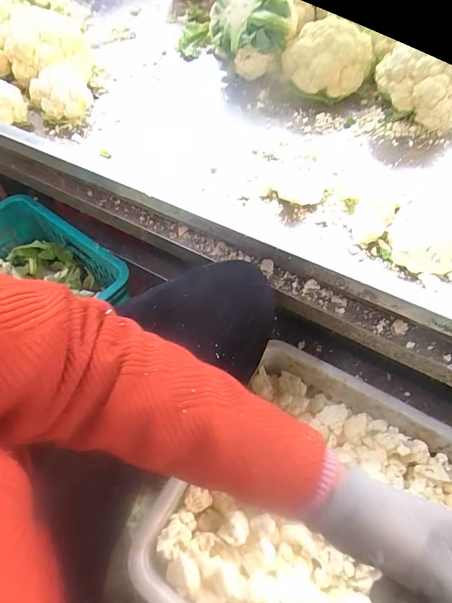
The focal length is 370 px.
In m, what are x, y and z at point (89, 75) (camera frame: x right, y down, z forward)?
(-0.307, -0.507, 0.826)

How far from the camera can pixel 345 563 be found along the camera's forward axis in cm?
43.4

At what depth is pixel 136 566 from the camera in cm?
40.9

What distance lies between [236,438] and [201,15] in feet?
3.530

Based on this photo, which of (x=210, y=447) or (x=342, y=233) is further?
(x=342, y=233)

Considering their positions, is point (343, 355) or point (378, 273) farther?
point (343, 355)

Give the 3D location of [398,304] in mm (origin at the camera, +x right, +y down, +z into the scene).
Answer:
(191, 3, 407)

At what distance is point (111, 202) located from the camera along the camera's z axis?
1.934 ft

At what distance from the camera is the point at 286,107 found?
752 mm

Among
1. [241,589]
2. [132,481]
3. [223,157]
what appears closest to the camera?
[132,481]

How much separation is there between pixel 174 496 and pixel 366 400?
0.296m

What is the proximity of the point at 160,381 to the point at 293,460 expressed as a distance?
105 mm

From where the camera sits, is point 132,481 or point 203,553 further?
point 203,553

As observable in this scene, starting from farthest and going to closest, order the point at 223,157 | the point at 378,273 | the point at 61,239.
the point at 61,239 > the point at 223,157 > the point at 378,273

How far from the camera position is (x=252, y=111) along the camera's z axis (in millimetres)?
762

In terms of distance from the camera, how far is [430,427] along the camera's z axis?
0.502m

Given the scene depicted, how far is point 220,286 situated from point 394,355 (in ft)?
0.786

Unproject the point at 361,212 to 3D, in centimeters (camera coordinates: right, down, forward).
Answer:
(21.6, -14.2, 58.6)

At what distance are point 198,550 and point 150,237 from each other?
430 millimetres

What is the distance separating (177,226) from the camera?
0.551 metres

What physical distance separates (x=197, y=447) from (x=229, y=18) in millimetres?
795

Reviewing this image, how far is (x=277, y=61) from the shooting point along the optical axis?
2.534ft

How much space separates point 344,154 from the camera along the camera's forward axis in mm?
682
